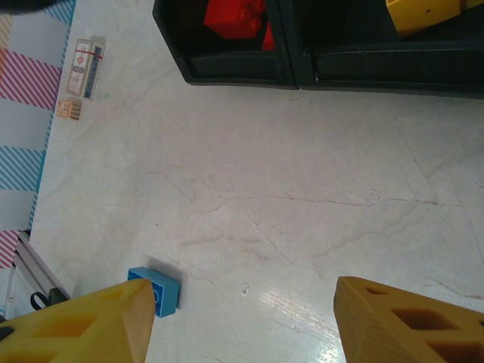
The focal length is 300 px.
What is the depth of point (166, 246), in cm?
32.5
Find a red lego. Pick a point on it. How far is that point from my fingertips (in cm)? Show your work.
Where the fingertips would meet: pixel (243, 294), depth: about 9.3 cm
Red lego: pixel (234, 19), depth: about 24.8 cm
Forward = object depth - fingertip depth = 24.8 - 9.3 = 15.5 cm
Right of the fingertips: about -0.5 cm
Down from the fingertips: about -17.2 cm
Distance = sqrt(forward^2 + right^2 + down^2) = sqrt(15.5^2 + (-0.5)^2 + (-17.2)^2) = 23.2 cm
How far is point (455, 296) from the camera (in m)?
0.166
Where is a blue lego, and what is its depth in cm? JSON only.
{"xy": [165, 286], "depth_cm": 28.8}
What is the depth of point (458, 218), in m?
0.169
